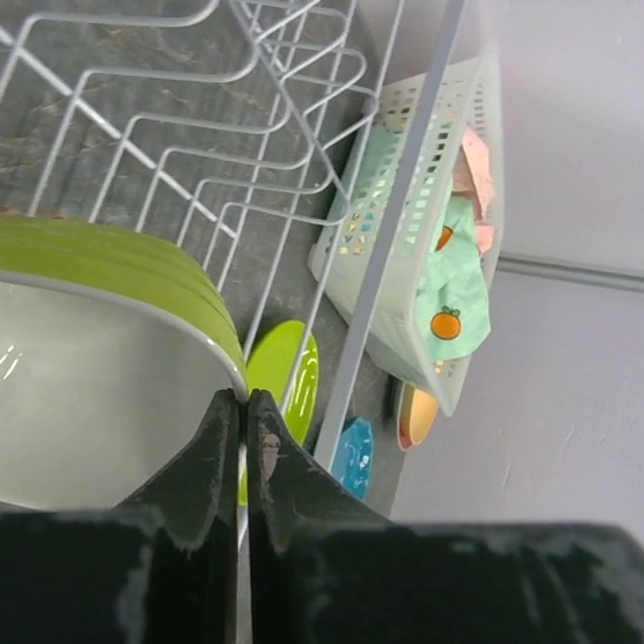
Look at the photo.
### Which way should the camera turn, right or left, for the bowl at pixel (33, 338) to leave the frame before whatever is at the centre of the current view does?
[A] left
[B] right
B

### Between the bowl at pixel (33, 338) and the image centre, which has the larger pixel x-coordinate, the object or the centre?
[A] the centre
[B] the object
A

